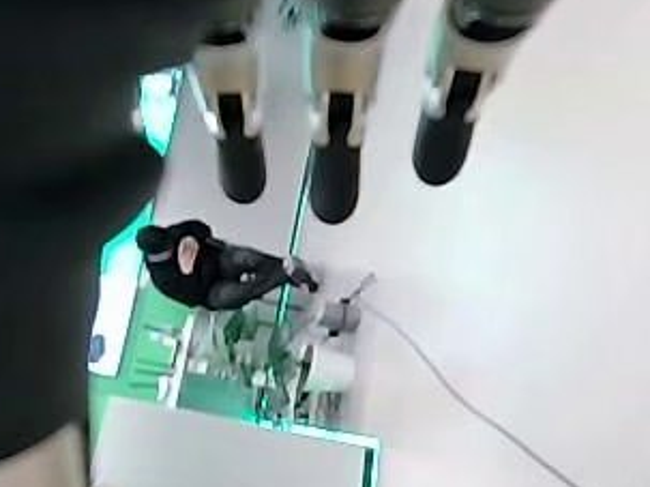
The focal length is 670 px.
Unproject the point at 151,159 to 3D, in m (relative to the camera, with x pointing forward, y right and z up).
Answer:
(0.064, -0.016, 0.008)

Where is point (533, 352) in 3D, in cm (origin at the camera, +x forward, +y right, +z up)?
(158.0, 46.7, -25.2)

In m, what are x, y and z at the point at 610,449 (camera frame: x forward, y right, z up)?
(1.254, 0.514, -0.375)

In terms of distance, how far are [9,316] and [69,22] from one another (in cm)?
2.4

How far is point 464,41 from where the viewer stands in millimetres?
149

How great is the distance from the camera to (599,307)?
1441mm

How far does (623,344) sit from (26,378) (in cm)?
141.5

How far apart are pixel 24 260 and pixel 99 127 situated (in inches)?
0.50

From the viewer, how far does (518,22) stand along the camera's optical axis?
0.137 meters

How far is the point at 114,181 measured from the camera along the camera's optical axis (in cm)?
6.0

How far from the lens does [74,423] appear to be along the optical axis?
0.067m

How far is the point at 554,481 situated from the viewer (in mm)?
1350

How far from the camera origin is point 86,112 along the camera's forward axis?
0.055 metres

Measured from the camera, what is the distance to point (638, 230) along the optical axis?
1428 millimetres

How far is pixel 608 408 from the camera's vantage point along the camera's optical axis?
1303 millimetres
